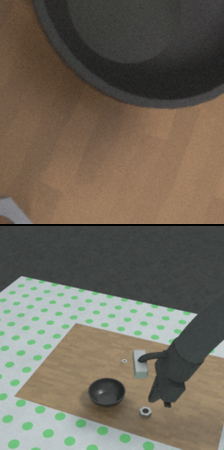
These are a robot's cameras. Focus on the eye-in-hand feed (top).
Query: What's the depth of the bowl at x=156, y=6 in this frame? Roughly is fine. Say it as you would aloud.
Result: one hundred ninety-four millimetres
Query: For this image, is point x=70, y=125 less than 300 millimetres away from the camera? True or false?
Result: true
Query: Give me the depth of point x=218, y=75. Roughly is fine. Say it as you would aloud.
Result: one hundred seventy-seven millimetres
Query: From the camera's point of view, is point x=91, y=85 or point x=23, y=47 farther away?
Result: point x=23, y=47
Query: Depth to point x=84, y=189, please. Roughly is fine. Say it as you would aloud.
Result: one hundred seventy-seven millimetres
